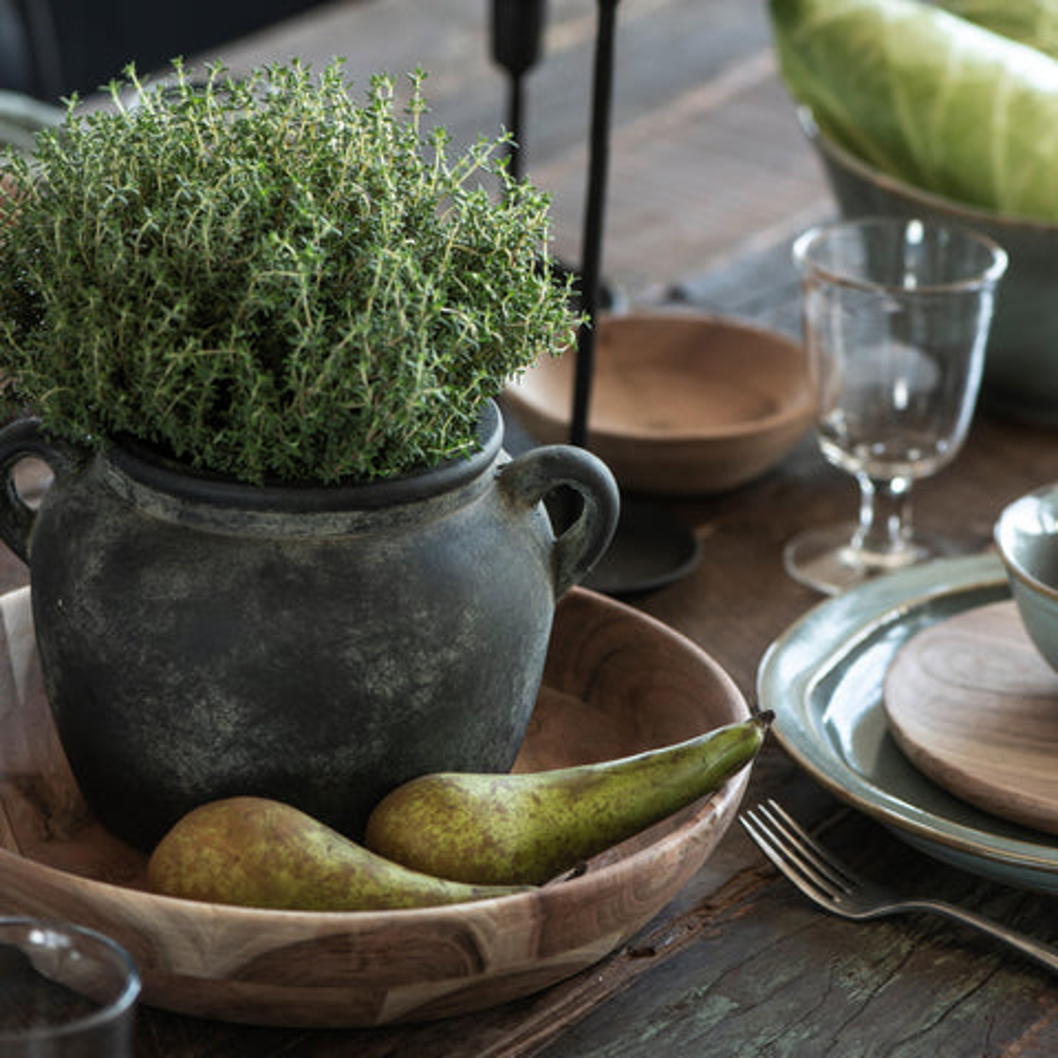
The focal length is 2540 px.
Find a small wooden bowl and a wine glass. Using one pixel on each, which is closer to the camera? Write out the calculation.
Small wooden bowl: pixel (677, 402), depth ≈ 110.9 cm
Wine glass: pixel (889, 378), depth ≈ 100.8 cm
Compare the depths: 100.8 < 110.9
Closer to the camera: wine glass
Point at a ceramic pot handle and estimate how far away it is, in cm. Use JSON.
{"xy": [589, 516], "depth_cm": 77.9}
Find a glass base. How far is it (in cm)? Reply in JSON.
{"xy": [851, 563], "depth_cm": 102.0}
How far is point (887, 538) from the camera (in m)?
1.037
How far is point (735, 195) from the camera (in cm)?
135.6
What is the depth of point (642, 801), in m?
0.745
